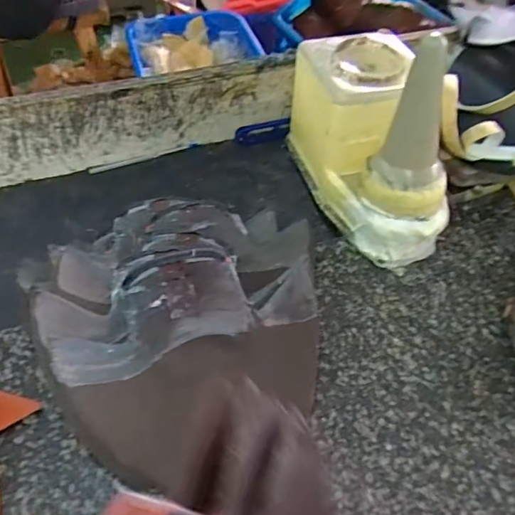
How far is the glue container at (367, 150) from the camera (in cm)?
45.2
